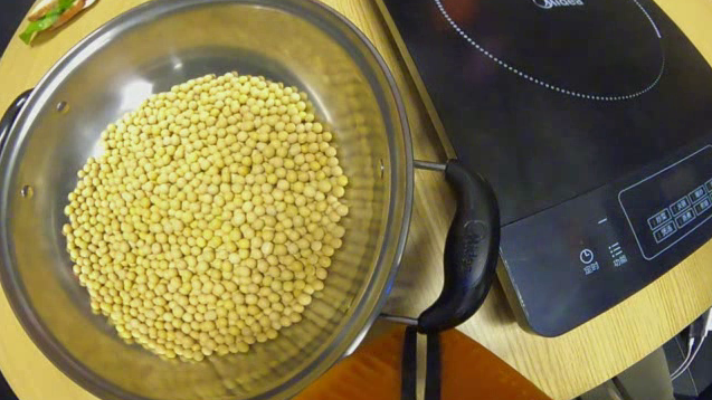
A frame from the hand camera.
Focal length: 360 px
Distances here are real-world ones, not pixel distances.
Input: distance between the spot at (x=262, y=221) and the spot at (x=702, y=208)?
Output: 258mm.
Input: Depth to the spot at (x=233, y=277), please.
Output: 183mm.
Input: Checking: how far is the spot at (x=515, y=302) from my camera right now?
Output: 144mm.
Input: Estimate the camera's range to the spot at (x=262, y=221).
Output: 192mm.
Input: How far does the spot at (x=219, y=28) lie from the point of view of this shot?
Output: 194mm.
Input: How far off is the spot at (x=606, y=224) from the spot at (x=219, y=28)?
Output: 259mm.
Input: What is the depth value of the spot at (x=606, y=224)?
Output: 144mm.
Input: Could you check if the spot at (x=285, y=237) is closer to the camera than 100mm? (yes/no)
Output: No.
